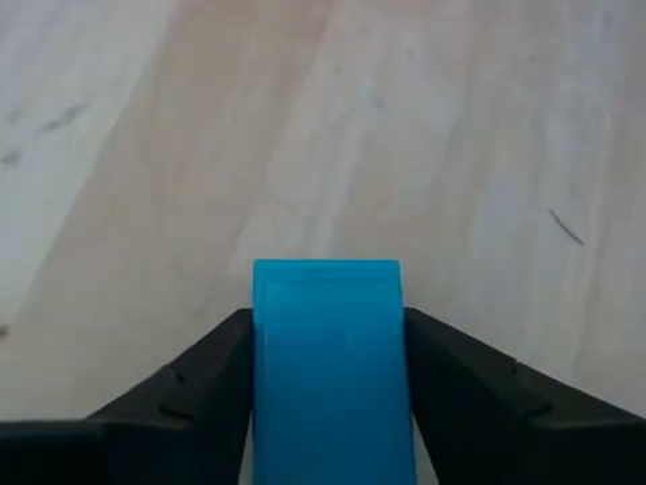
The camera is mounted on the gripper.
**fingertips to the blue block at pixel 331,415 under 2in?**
Yes.

